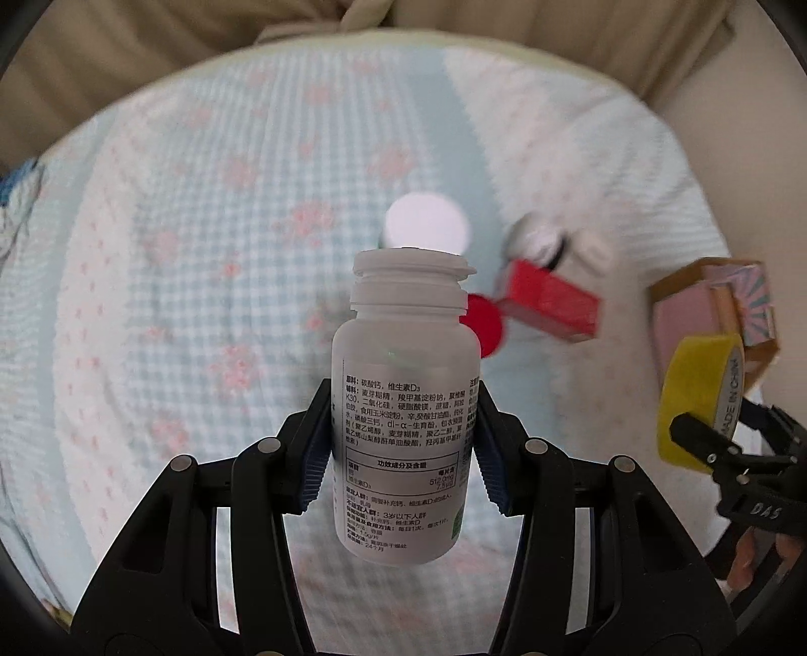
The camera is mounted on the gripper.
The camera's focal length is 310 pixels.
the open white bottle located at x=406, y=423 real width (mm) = 45
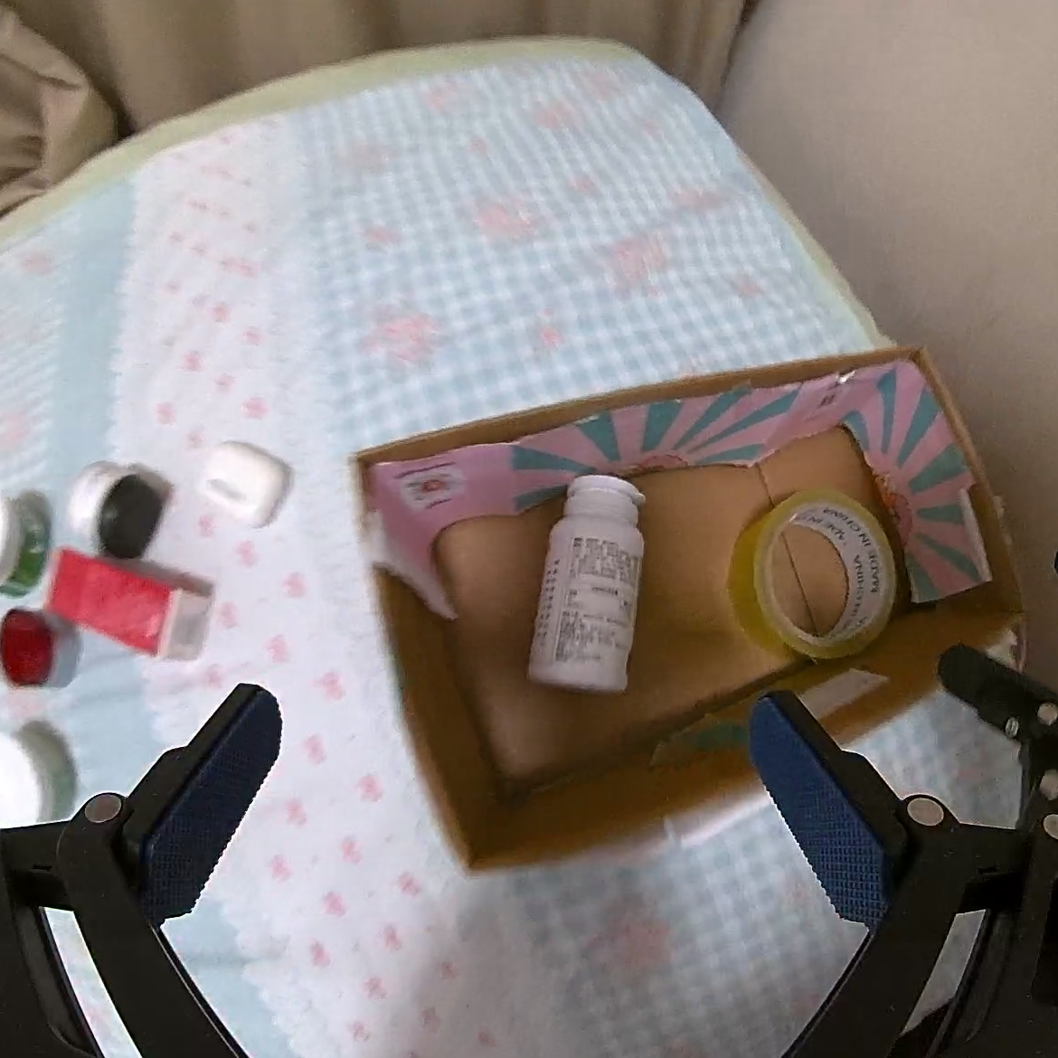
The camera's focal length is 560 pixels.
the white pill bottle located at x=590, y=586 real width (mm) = 46
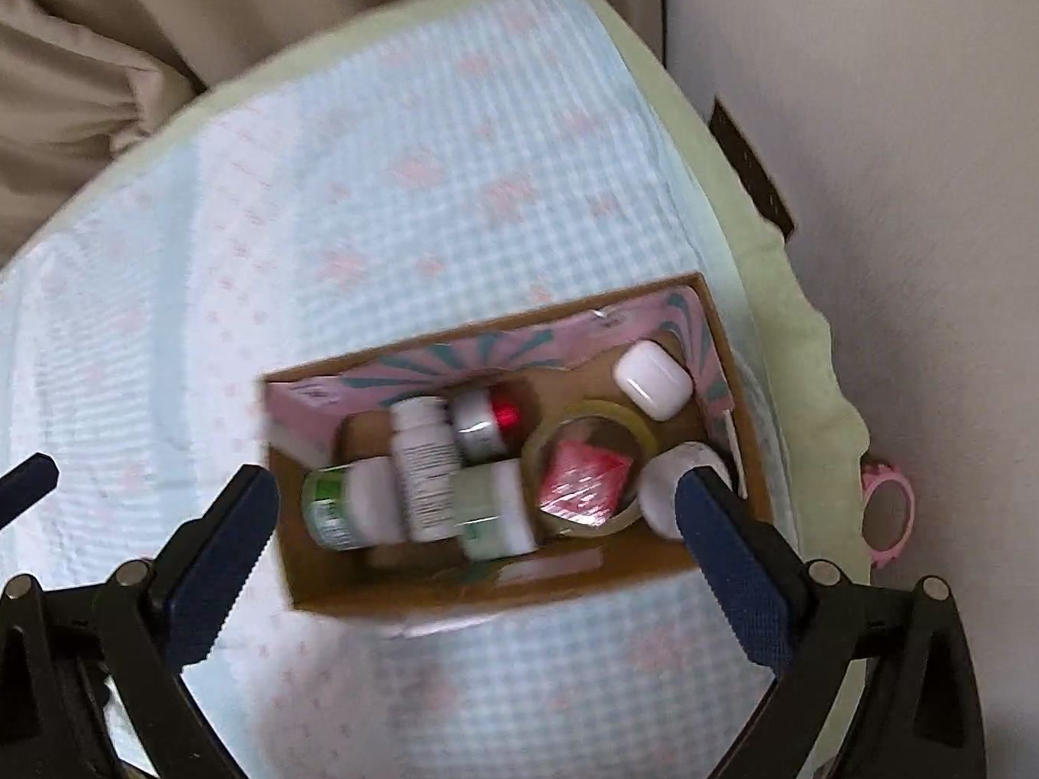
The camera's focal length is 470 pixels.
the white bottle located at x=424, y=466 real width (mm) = 48
